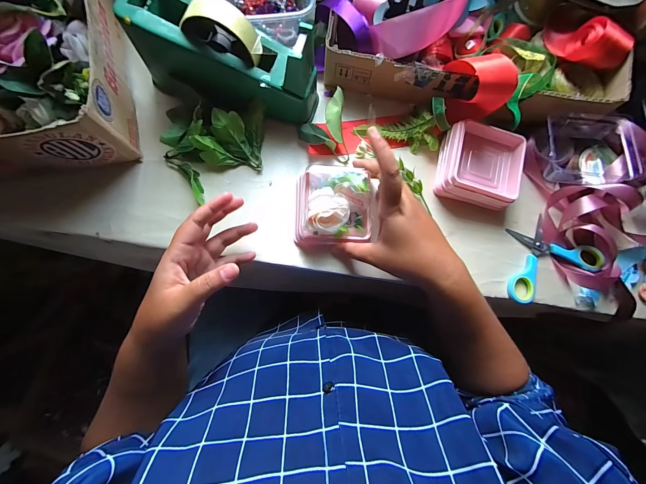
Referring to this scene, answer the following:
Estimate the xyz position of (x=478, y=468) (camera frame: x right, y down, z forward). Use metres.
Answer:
(0.108, 0.157, 0.197)

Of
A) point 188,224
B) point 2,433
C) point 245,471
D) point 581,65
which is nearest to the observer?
point 245,471

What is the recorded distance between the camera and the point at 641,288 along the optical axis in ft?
1.186

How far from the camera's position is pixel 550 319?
1.974 feet

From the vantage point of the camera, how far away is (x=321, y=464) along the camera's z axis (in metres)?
0.208

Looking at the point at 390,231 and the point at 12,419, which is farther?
the point at 12,419

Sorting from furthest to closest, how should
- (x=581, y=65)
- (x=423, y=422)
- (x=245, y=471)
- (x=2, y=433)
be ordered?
(x=2, y=433) > (x=581, y=65) > (x=423, y=422) > (x=245, y=471)

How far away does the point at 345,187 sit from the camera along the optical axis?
1.087ft

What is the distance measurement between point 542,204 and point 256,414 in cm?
41.4

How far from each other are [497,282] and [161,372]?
399mm

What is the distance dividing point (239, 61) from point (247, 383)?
341 mm

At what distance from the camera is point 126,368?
28.4 centimetres

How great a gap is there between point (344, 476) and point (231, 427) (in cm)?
9.8

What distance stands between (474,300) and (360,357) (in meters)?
0.130

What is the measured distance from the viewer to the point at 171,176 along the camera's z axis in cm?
35.5

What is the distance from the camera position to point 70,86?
1.031 ft

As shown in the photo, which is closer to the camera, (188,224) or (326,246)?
(188,224)

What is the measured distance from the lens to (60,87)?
302mm

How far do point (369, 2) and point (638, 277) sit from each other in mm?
486

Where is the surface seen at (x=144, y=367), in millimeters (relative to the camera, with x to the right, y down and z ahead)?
(-175, 123, 279)

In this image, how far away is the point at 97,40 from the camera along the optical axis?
12.17 inches

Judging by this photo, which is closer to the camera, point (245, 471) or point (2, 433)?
point (245, 471)

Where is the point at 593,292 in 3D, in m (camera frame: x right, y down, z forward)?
(0.328, 0.061, 0.346)
